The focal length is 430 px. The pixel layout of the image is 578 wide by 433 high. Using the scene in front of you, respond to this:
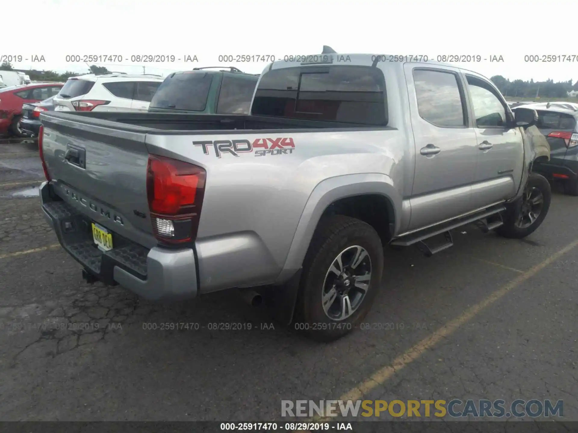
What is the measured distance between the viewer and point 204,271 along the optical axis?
7.20ft

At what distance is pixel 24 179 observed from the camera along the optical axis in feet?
24.1

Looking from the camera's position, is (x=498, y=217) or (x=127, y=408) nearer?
(x=127, y=408)

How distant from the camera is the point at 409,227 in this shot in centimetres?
343

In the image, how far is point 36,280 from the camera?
3.72m

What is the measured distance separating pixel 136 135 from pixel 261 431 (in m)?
1.66

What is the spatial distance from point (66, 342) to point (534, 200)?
5.23 metres

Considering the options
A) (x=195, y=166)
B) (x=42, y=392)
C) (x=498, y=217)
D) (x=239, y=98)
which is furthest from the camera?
(x=239, y=98)

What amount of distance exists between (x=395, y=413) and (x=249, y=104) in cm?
537

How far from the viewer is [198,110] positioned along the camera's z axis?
633 cm

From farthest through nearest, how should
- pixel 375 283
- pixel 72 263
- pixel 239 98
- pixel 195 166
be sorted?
1. pixel 239 98
2. pixel 72 263
3. pixel 375 283
4. pixel 195 166

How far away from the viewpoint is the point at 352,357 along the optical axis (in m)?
2.89

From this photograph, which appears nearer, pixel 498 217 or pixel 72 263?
pixel 72 263

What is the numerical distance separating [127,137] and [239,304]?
178cm

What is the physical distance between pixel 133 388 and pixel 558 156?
7849mm

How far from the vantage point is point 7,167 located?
8.27 meters

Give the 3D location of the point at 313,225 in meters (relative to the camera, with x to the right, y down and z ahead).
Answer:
(0.14, 0.05, 2.56)

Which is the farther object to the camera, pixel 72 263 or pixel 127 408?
pixel 72 263

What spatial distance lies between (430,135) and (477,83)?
3.98ft

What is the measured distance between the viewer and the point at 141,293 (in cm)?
226

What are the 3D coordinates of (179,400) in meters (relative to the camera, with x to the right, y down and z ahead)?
(-0.62, 1.04, 2.43)

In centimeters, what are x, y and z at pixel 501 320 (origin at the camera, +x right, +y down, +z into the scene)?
(168, 83, 341)

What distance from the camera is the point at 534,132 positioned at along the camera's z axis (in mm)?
5203
